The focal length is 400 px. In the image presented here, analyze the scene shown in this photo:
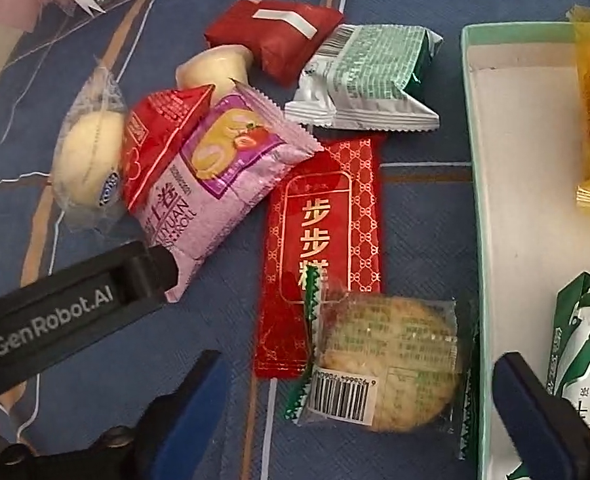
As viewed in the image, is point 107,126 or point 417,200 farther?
point 107,126

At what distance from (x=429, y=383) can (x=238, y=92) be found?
0.156 meters

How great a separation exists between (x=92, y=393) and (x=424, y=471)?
0.194 m

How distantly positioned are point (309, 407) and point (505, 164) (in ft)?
0.430

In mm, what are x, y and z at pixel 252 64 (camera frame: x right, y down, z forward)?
(-28, -104, 226)

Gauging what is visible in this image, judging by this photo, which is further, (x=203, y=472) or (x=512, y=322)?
(x=203, y=472)

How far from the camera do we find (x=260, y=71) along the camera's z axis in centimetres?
23.5

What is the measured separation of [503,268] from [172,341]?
165 mm

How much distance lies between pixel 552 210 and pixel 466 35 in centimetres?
8.9

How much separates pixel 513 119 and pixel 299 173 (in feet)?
0.344

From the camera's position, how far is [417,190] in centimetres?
17.5

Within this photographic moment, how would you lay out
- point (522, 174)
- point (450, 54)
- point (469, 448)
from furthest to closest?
point (450, 54) > point (522, 174) > point (469, 448)

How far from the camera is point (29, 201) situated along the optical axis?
0.308 meters

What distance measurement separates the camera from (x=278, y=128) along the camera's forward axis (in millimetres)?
177

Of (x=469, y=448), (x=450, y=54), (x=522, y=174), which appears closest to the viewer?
(x=469, y=448)

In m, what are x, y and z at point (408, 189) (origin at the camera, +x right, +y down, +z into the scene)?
(0.051, -0.023, 0.176)

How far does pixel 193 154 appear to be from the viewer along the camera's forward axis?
0.178 m

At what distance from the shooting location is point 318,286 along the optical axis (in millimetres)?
170

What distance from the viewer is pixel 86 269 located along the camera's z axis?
8.4 cm

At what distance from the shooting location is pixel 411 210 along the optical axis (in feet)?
0.567

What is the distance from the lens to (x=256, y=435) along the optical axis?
0.169 meters

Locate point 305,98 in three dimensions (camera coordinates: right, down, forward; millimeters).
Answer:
(3, -66, 182)

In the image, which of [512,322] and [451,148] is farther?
[451,148]
